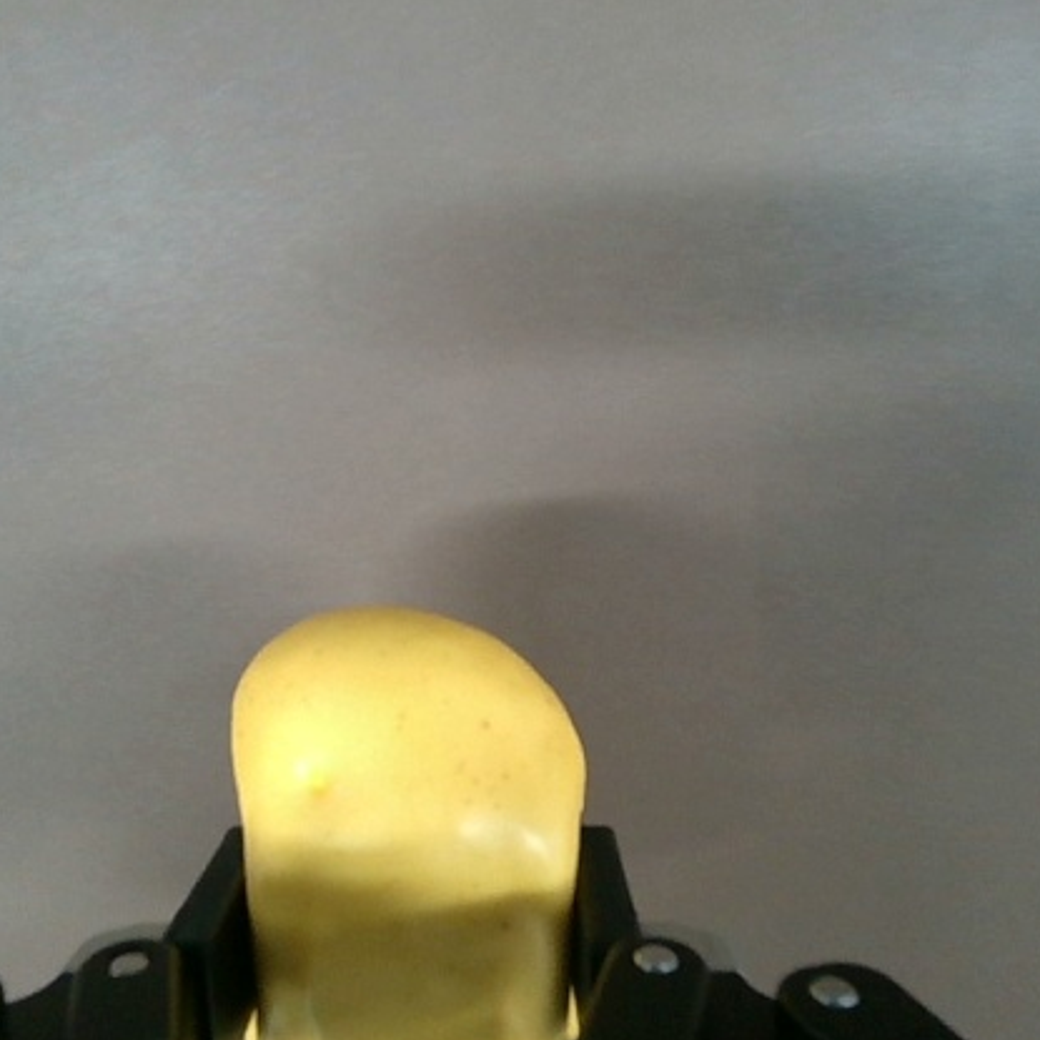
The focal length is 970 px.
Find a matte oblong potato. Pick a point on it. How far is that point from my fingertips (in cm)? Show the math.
Where the fingertips would meet: pixel (420, 919), depth ~ 16.4 cm
Matte oblong potato: pixel (409, 760), depth ~ 12.6 cm
Forward = object depth - fingertip depth = 12.6 - 16.4 = -3.8 cm
Right of the fingertips ~ 0.1 cm
Down from the fingertips ~ -3.5 cm
Straight-line distance = sqrt(forward**2 + right**2 + down**2) = sqrt((-3.8)**2 + 0.1**2 + (-3.5)**2) = 5.2 cm
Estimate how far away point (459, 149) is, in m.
0.199
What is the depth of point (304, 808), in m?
0.128
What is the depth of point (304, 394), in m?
0.212
